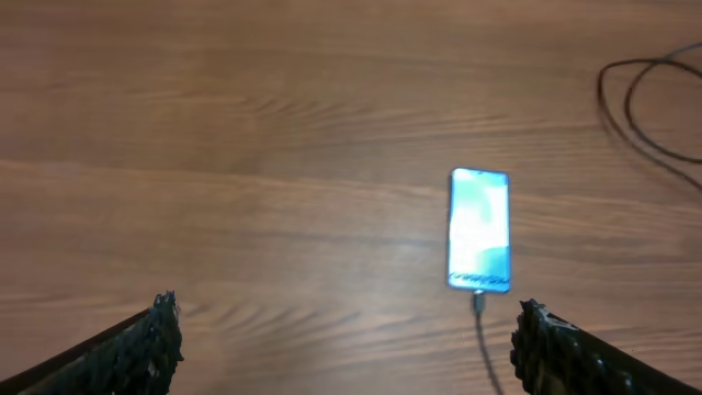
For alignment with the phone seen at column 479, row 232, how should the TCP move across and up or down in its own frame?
Right by 16.2 cm, down by 16.5 cm.
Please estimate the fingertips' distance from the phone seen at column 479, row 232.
39.1 cm.
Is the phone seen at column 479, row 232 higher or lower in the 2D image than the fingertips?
Higher.
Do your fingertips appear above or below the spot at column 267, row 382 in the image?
Above.
